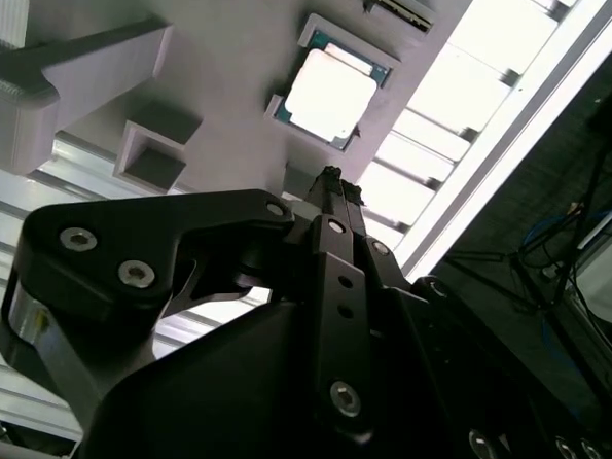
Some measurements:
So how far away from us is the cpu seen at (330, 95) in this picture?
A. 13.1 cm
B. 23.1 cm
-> B.
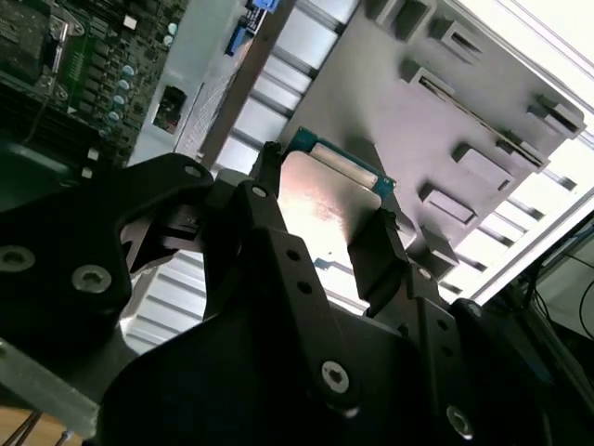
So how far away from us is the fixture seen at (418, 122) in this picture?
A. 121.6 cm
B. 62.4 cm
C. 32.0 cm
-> C.
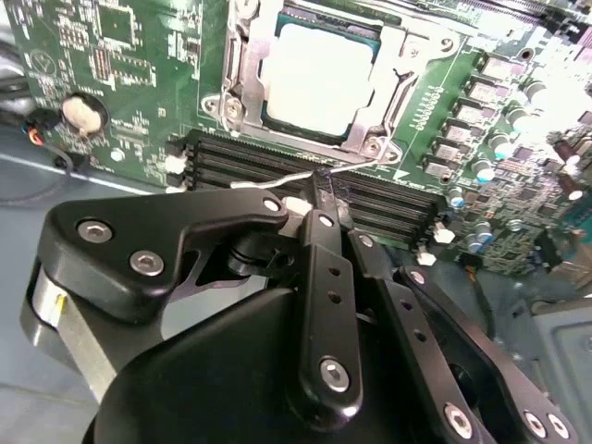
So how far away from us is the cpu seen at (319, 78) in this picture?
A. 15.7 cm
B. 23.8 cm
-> A.
